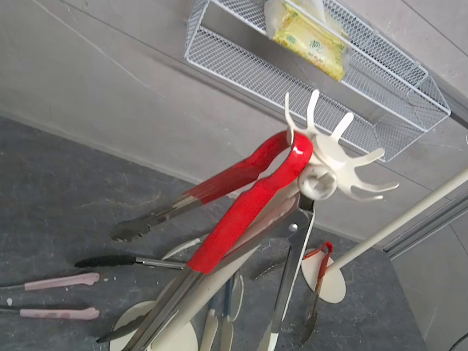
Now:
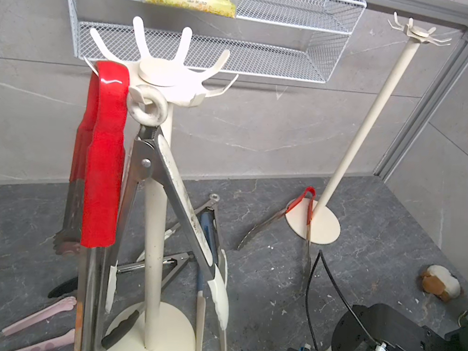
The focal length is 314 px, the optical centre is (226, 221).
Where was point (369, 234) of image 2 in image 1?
[369, 307]
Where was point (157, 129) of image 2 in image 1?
[314, 202]
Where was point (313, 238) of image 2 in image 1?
[321, 294]
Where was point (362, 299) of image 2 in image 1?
out of view
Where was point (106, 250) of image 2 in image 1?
[203, 275]
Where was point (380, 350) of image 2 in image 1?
out of view
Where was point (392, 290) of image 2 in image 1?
out of view
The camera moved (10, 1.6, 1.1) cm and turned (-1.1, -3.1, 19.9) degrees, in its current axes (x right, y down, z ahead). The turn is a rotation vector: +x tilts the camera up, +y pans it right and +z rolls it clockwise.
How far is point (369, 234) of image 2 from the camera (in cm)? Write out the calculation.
Same point in image 1: (369, 307)
Lens distortion: small, but non-square pixels can throw off triangulation
Estimated depth ≈ 77.3 cm
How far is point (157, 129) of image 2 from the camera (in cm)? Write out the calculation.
Same point in image 1: (314, 202)
Lens distortion: small, but non-square pixels can throw off triangulation
Estimated depth ≈ 18.7 cm
